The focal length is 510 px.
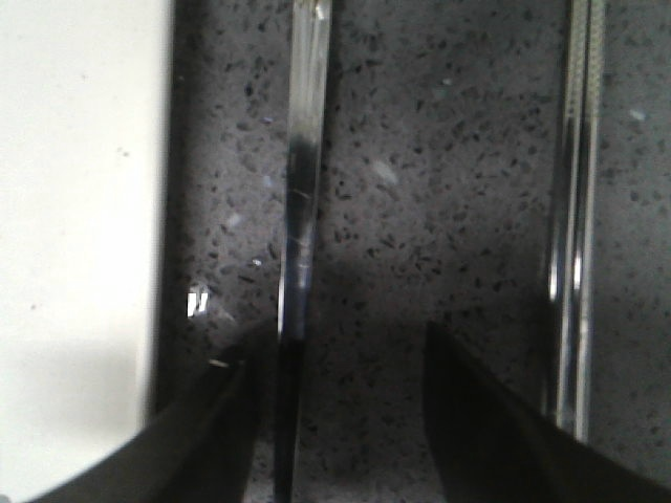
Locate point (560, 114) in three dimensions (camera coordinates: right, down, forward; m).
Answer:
(0.054, -0.030, 0.124)

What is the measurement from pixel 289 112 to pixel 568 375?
3.69 inches

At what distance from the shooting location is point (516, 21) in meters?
0.12

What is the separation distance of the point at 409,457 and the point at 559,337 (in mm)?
47

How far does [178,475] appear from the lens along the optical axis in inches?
2.70

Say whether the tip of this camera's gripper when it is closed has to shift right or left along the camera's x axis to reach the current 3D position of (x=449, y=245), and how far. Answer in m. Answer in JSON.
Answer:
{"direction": "right", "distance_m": 0.025}

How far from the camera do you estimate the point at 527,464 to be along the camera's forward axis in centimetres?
6.8

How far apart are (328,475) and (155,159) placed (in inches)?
3.41

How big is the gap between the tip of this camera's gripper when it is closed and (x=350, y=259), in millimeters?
28

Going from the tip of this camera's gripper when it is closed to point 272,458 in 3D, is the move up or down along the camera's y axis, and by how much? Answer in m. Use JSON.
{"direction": "down", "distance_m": 0.022}

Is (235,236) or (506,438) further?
(235,236)

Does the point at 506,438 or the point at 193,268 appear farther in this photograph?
the point at 193,268

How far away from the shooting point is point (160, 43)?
4.48 inches

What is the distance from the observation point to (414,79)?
122 millimetres

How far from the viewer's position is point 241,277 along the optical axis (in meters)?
0.12

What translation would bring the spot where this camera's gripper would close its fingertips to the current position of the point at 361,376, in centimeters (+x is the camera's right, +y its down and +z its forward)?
(0.4, 0.2, 1.1)

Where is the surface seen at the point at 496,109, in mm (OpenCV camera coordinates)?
(39, -31, 123)

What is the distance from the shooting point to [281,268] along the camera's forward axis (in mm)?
124

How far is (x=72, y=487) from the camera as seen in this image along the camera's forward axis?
2.58 inches

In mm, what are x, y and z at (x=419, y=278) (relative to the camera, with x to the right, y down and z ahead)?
(21, 9, 126)

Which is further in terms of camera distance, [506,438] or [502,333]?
[502,333]

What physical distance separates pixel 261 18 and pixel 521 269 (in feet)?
0.28

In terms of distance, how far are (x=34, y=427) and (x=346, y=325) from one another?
0.256 ft

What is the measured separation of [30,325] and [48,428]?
2.5cm

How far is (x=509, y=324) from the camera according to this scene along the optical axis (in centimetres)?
12.7
